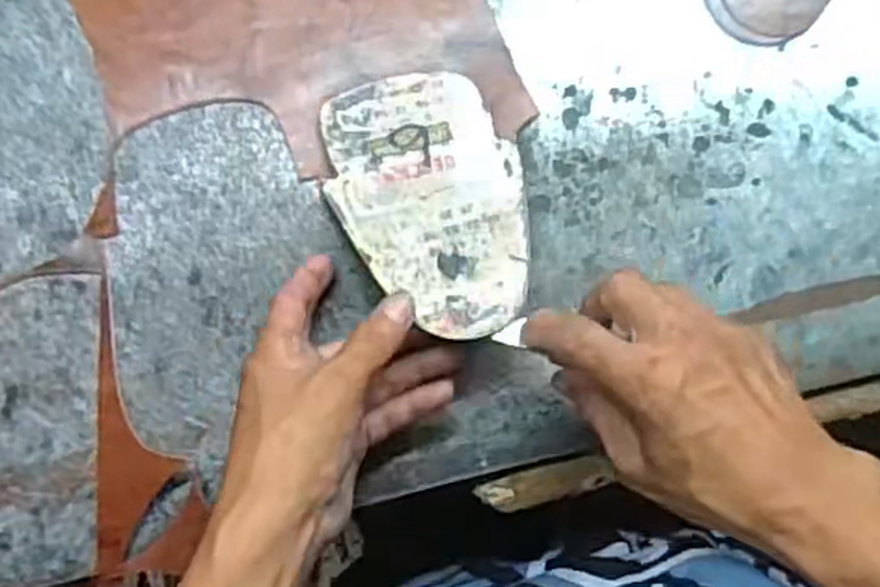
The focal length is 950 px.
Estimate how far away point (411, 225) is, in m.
0.477
